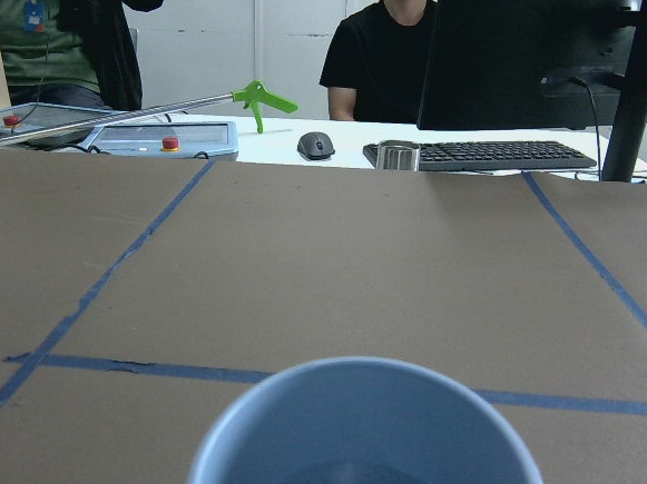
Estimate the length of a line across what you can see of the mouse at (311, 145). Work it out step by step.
Real span ≈ 7.3 cm
Opposite edges: (297, 145), (332, 145)
Span in the image = 332 - 297 = 35 px
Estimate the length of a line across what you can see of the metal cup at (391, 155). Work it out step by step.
Real span ≈ 5.6 cm
Opposite edges: (376, 155), (419, 155)
Span in the image = 419 - 376 = 43 px
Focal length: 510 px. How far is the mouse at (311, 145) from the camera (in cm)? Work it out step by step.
Depth = focal length · real span / span in the image = 510 · 7.3 / 35 = 106.4 cm
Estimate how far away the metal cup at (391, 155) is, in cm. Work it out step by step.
Depth = focal length · real span / span in the image = 510 · 5.6 / 43 = 66.4 cm
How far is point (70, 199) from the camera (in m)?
0.543
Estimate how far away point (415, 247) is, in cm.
46.4
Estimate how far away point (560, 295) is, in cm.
39.6
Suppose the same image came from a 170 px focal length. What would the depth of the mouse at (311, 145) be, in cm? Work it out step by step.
Depth = focal length · real span / span in the image = 170 · 7.3 / 35 = 35.5 cm
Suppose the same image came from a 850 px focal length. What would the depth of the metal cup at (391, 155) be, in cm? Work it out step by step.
Depth = focal length · real span / span in the image = 850 · 5.6 / 43 = 110.7 cm
